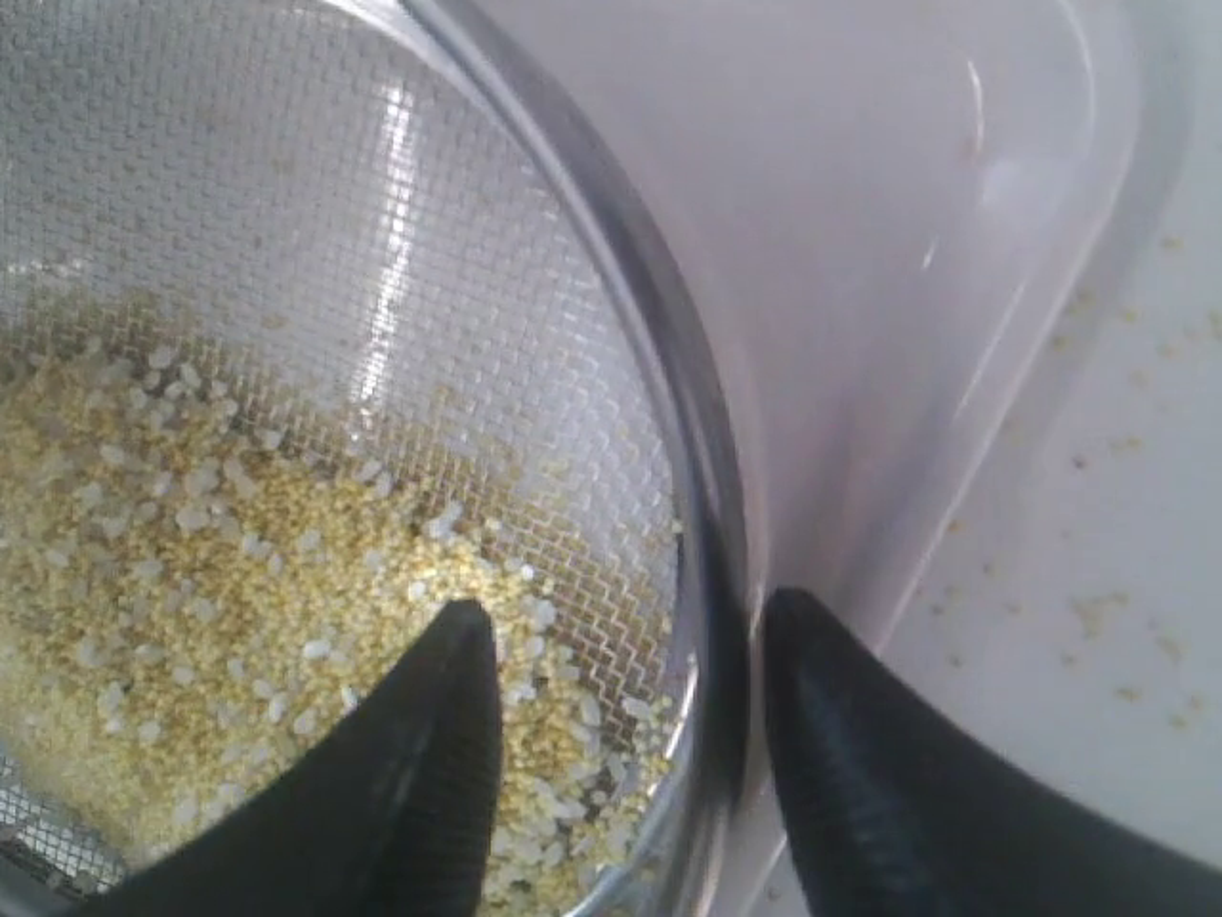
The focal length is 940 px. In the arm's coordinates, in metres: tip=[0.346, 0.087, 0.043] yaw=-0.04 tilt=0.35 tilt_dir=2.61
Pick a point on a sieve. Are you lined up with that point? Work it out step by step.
Sieve: pixel (350, 201)
Going straight down, the gripper lands at: (665, 613)
Offset right in the image ≈ -0.053 m
Offset up in the image ≈ 0.060 m
Image right, in the arm's axes = (cos(yaw), sin(yaw)) = (cos(-0.04), sin(-0.04)) = (0.999, -0.040)
Image up, in the arm's axes = (-sin(yaw), cos(yaw)) = (0.040, 0.999)
Move = offset right × image right + offset up × image up = -0.053 × (0.999, -0.040) + 0.060 × (0.040, 0.999) = (-0.051, 0.062) m
New position = tip + move = (0.346, 0.087) + (-0.051, 0.062) = (0.295, 0.149) m
Length of the move = √((-0.051)² + 0.062²) = 0.080 m
Lined up (within 0.02 m)? 0.080 ≥ 0.02, so no
